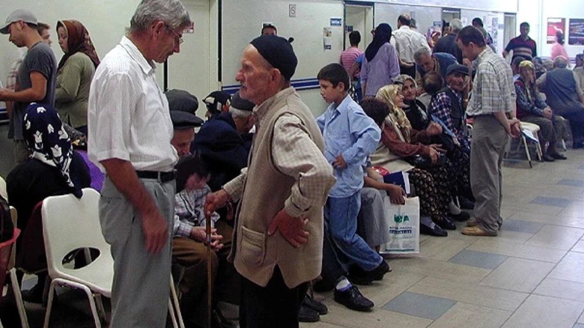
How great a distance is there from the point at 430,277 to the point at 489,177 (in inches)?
50.4

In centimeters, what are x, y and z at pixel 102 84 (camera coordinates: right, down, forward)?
(-66, -28, 255)

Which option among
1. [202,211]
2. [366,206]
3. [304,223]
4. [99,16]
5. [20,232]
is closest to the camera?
[304,223]

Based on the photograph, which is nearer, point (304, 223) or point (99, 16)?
point (304, 223)

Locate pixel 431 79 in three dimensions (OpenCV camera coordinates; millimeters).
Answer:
(1300, -784, 6840)

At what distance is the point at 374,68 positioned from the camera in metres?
8.89

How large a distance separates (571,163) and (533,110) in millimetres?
841

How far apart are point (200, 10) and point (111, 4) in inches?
61.9

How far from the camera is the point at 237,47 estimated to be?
8.81 m

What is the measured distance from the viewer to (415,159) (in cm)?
610

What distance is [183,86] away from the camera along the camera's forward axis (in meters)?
8.18

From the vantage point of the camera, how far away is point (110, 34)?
7030 millimetres

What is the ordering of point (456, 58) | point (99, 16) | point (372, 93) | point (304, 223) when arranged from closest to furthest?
point (304, 223) < point (99, 16) < point (372, 93) < point (456, 58)

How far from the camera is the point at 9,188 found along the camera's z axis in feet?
13.1

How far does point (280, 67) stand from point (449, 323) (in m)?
2.27

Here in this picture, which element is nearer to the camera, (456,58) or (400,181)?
(400,181)

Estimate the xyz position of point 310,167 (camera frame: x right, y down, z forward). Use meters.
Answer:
(0.06, 0.01, 2.37)

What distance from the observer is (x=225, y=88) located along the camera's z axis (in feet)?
28.2

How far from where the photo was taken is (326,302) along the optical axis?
457 centimetres

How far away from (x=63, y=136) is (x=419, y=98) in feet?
12.1

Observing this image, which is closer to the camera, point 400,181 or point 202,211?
point 202,211

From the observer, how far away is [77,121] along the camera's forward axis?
5442 mm

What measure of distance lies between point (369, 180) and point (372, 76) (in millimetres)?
3825
